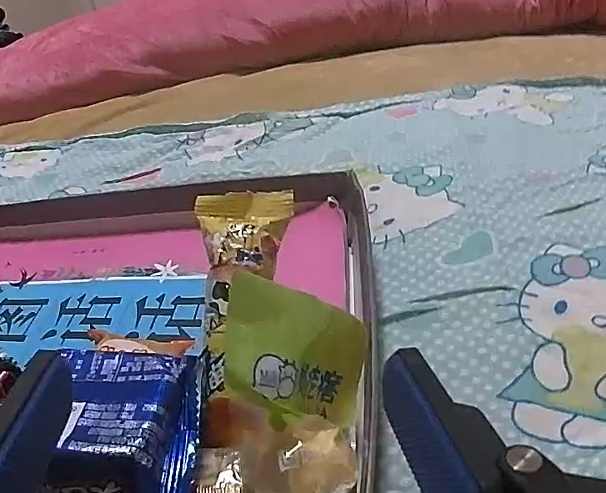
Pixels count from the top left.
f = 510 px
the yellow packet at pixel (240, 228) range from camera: 20 cm
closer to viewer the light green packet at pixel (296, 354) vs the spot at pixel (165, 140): the light green packet at pixel (296, 354)
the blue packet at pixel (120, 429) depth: 14 cm
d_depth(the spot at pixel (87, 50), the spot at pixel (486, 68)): 11 cm
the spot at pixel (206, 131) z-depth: 45 cm
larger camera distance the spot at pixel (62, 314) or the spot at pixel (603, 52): the spot at pixel (603, 52)
